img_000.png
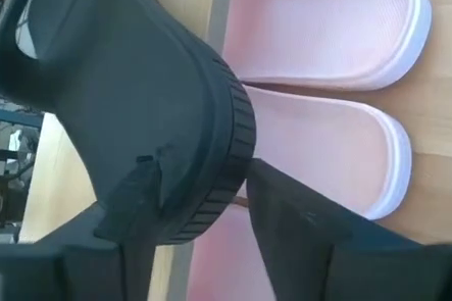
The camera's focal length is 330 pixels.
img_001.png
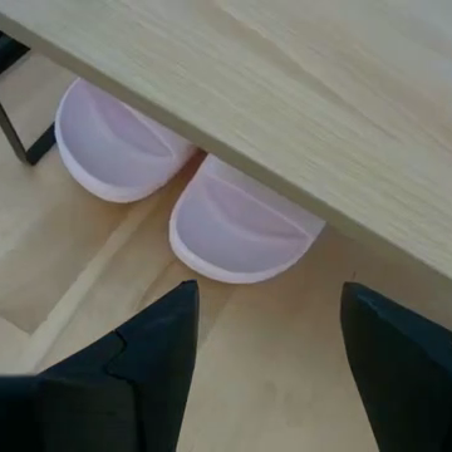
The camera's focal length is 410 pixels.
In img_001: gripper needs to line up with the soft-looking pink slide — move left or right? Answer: left
